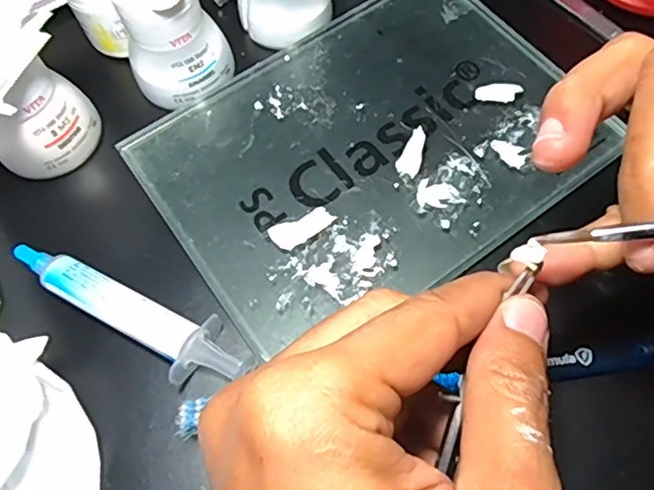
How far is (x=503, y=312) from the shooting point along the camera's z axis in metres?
0.16

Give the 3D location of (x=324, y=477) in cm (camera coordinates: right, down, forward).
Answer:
(0.0, 4.5, 11.7)

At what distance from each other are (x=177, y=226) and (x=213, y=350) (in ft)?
0.21

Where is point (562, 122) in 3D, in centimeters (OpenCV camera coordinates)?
(6.1, -3.1, 14.8)

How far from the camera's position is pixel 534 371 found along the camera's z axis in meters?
0.14

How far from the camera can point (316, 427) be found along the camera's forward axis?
0.391 feet

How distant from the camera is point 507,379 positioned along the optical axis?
14.1 cm

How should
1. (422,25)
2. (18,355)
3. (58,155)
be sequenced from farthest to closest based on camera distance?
(422,25) → (58,155) → (18,355)

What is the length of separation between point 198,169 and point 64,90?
0.07 meters

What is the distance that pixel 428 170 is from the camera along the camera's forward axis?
271mm

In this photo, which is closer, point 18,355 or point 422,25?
point 18,355

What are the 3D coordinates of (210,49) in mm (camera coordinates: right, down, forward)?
(-57, -96, 287)

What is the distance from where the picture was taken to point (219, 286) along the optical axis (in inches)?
10.27

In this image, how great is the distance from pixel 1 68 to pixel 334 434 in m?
0.21

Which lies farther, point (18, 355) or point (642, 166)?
point (18, 355)

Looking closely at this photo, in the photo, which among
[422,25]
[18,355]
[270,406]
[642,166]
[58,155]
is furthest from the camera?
[422,25]

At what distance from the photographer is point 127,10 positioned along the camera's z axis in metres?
0.26

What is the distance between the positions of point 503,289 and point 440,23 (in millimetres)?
201

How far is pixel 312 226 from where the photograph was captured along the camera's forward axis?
0.26 m

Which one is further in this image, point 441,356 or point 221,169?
point 221,169

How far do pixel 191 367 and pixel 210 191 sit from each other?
0.08m

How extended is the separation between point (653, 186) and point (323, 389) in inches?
3.81

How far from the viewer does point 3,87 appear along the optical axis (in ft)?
0.78
